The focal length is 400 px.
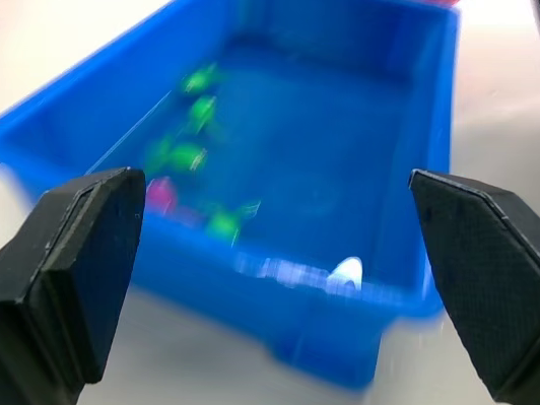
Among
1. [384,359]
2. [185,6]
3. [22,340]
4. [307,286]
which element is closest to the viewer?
[22,340]

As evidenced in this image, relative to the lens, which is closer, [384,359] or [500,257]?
[500,257]

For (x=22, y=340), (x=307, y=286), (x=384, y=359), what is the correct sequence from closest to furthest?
(x=22, y=340) → (x=307, y=286) → (x=384, y=359)

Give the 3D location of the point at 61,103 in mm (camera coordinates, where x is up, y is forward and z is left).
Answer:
(50, 196, 106)

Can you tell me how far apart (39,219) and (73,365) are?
25 mm

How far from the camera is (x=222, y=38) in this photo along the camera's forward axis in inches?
14.04

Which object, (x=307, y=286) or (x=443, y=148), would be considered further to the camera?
(x=443, y=148)

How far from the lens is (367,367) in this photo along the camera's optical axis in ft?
0.626

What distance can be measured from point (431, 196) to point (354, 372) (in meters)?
0.129

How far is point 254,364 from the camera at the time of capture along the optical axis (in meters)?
0.190

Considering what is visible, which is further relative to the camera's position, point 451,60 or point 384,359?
point 451,60

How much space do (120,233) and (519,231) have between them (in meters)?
0.071

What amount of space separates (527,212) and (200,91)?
0.279 meters

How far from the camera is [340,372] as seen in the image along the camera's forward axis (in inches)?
7.48

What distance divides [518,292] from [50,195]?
0.081 metres

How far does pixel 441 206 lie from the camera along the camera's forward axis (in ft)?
0.284

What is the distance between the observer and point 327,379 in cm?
19.0

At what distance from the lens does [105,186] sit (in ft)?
0.242

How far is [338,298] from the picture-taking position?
140mm

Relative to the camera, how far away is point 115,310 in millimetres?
75

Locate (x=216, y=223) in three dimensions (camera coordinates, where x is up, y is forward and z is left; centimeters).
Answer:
(-1.2, 22.3, 3.0)

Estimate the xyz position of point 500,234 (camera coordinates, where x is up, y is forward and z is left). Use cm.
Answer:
(-0.5, 6.7, -3.9)

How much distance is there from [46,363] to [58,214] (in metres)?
0.024
